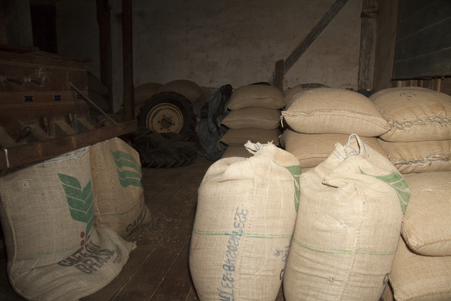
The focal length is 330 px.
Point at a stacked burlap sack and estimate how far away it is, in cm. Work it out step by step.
Location: (327, 122)
Edge pixels: (284, 126), (383, 116)
Size in the image = sqrt((383 - 284)^2 + (126 - 116)^2) = 100 px
Real size: about 64.8 cm
Distance = focal length * real size / size in the image = 330 * 64.8 / 100 = 213.8 cm
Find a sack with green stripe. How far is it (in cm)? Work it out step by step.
Location: (118, 186)
Edge pixels: (109, 139), (127, 236)
Size in the image = sqrt((127 - 109)^2 + (236 - 139)^2) = 99 px
Real size: about 66.0 cm
Distance = focal length * real size / size in the image = 330 * 66.0 / 99 = 220.0 cm
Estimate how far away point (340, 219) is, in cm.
143.3
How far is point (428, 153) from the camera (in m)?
1.98
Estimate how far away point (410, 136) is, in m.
2.01
